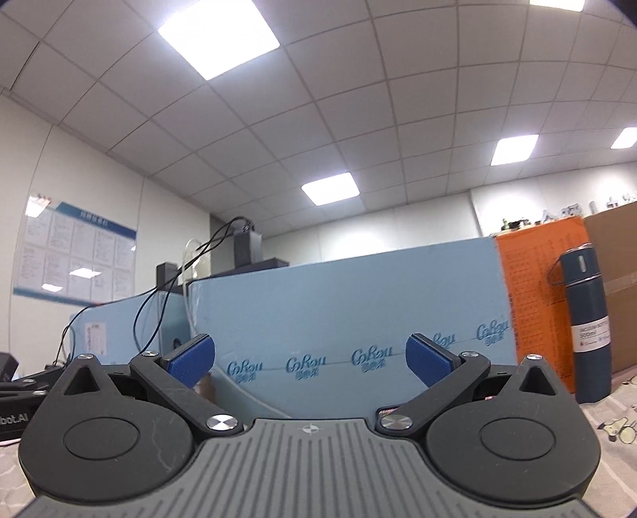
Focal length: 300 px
Prompt: depth of point 452,379
Answer in a sentence.
Response: I'd estimate 7 cm.

Prompt: Checking: how far is point 549,161 from point 401,56? Tell me briefly.
Response: Just about 313 cm.

Prompt: camera to point 188,128 distance pls
Answer in a sentence.
Response: I'd estimate 222 cm.

Prompt: Is point 332,36 further away from the camera than point 549,161?
Response: No

Prompt: How far from the camera would you say point 382,186 is? Tell me briefly.
Response: Approximately 370 cm.

Prompt: camera to point 81,201 distance pls
Tell me briefly.
Response: Roughly 200 cm.

Prompt: Is distance camera to point 401,56 smaller than 70 cm?
Response: No

Prompt: How far are point 332,36 and point 81,201 from each other? Tell me briefly.
Response: Approximately 242 cm.

